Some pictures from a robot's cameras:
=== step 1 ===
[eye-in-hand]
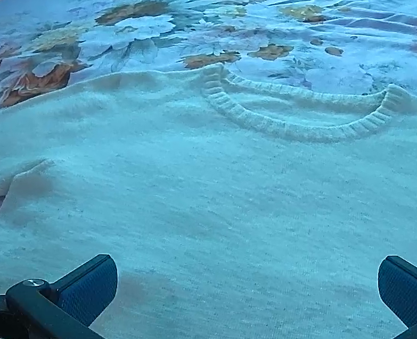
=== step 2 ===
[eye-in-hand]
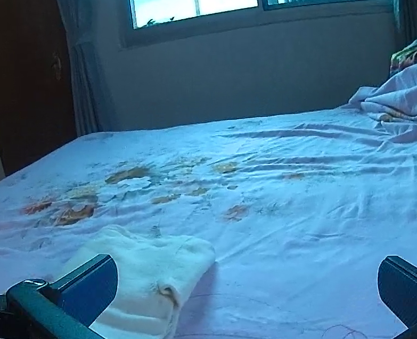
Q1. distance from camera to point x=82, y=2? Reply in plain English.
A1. Depth: 221.3cm.

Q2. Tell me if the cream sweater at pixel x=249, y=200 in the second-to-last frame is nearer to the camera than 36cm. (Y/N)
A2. Y

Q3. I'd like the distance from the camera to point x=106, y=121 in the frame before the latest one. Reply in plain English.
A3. Estimated at 33.0cm.

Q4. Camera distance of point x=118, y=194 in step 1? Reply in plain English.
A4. Maybe 25.1cm.

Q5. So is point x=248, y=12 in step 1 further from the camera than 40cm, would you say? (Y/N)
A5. Y

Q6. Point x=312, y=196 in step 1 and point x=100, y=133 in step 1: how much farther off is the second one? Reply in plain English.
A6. by 7.5cm

